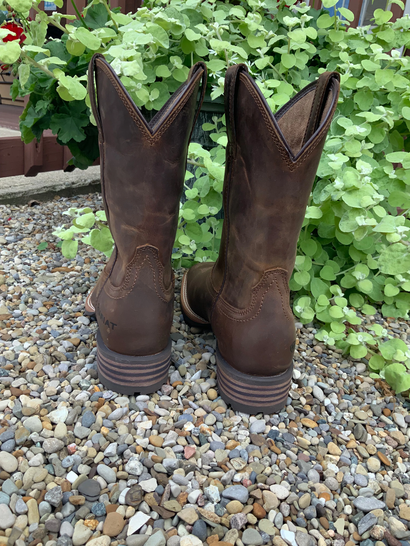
Now find how far the brown leather cowboy boot at x=260, y=236 is from the boot pull strap at x=231, y=102. Reply in plain English. Around 0.128 metres.
Compare the real-world size of the boot pull strap at x=231, y=102 and the brown leather cowboy boot at x=260, y=236. Which is larger? Reply in plain English. The brown leather cowboy boot, by longest dimension.
So how far away from us is the rubber outsole at x=252, y=388 in this picture? Reply in plain English. Somewhere near 0.571 metres.
Report the depth value at the boot pull strap at x=231, y=102. Reply in plain English. It's 0.526 metres away.
